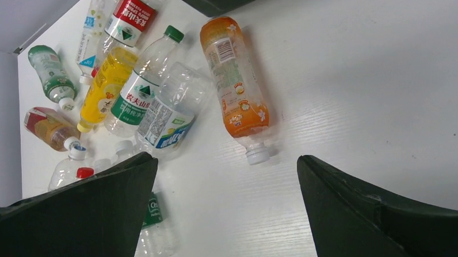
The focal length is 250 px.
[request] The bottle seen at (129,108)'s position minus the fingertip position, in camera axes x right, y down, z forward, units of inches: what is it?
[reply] (-7.0, -1.8, 11.7)
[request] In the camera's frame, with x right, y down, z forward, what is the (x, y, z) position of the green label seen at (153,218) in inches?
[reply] (-5.3, 6.5, 17.0)
